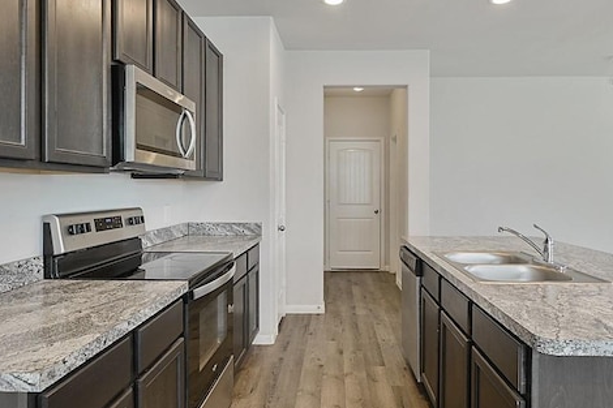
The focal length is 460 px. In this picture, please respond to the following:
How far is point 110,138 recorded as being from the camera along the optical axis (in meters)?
1.86

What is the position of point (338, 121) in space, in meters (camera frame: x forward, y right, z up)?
(7.20, 0.51, 1.30)

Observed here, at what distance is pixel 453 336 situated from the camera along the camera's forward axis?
202cm

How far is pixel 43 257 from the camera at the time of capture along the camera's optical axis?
192cm

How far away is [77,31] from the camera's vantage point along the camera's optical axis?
161 centimetres

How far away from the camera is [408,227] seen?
186 inches

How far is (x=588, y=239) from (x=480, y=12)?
3720 millimetres

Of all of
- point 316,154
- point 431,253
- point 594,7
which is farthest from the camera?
point 316,154

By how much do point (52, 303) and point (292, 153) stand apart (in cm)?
338

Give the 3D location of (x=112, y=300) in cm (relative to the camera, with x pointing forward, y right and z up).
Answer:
(155, -64, -32)

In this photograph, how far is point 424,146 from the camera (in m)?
4.69

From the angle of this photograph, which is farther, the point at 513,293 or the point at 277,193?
the point at 277,193

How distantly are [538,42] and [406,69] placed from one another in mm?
1285

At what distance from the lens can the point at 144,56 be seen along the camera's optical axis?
2136mm

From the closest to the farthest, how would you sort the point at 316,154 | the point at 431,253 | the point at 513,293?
the point at 513,293, the point at 431,253, the point at 316,154

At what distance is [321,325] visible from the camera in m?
4.31

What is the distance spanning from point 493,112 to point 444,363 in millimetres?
4540

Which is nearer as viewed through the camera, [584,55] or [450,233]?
[584,55]

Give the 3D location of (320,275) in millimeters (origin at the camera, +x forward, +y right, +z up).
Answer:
(4730, 145, -734)

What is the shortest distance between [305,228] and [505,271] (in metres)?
2.62

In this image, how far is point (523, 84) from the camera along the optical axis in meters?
5.84

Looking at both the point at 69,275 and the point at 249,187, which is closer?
the point at 69,275

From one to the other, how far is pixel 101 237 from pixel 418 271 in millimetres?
1765
